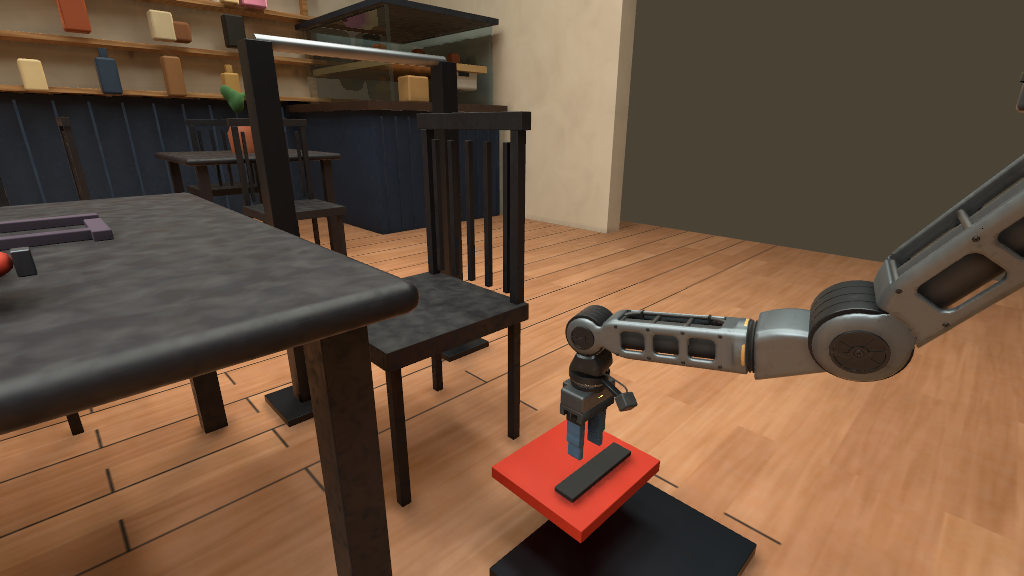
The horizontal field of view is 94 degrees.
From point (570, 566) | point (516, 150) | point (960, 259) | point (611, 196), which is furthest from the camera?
point (611, 196)

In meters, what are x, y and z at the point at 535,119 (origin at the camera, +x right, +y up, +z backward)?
(0.229, 1.640, -4.667)

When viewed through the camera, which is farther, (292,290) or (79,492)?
(79,492)

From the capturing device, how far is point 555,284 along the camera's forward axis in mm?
2968

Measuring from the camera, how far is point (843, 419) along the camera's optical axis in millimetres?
1612

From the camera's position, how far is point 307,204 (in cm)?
305.0

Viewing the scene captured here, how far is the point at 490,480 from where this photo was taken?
1.328m

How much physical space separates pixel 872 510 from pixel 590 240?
10.011 ft

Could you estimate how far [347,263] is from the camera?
70.0cm

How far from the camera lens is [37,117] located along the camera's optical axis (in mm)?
3779

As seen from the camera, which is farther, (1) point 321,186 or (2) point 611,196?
(1) point 321,186

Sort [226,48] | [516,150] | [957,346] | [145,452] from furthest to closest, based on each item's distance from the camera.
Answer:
[226,48] → [957,346] → [145,452] → [516,150]

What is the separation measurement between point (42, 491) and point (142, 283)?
1.172 meters

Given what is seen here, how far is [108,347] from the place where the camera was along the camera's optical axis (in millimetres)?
434

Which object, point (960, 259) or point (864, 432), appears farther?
point (864, 432)

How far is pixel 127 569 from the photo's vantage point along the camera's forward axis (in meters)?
1.059

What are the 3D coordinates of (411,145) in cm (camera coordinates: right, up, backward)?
(-88.2, 125.0, -420.8)

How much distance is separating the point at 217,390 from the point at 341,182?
346.9 centimetres

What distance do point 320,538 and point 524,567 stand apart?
1.620ft

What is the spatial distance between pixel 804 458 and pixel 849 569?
1.291 feet

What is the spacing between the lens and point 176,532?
3.790 ft

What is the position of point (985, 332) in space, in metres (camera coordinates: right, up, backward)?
(2.271, -0.213, -2.300)

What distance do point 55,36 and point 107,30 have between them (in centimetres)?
46.7
